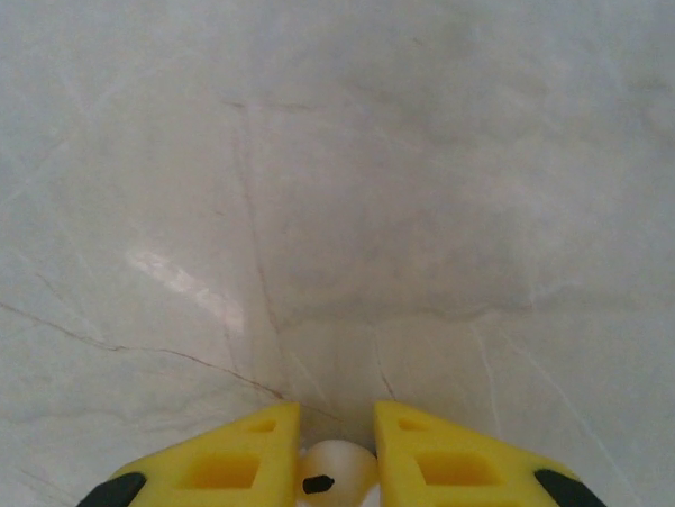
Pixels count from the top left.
The white earbud near (336, 480) lies at a distance from pixel (355, 233) of about 5.1 centimetres.
From the viewpoint of this photo, pixel (355, 233) is 7.9 centimetres away.
When pixel (576, 32) and the white earbud near (336, 480) are compared by distance to the camera, the closer is pixel (576, 32).
The range from the camera to the table near (315, 156) is 7.5 centimetres.
The camera is separated from pixel (162, 403) by 9.8 centimetres.
Relative to the camera, pixel (261, 250) sits at a depth of 8.2 centimetres.
In the real scene, the table near (315, 156) and pixel (162, 403) are separated by 6.5 centimetres, point to point.
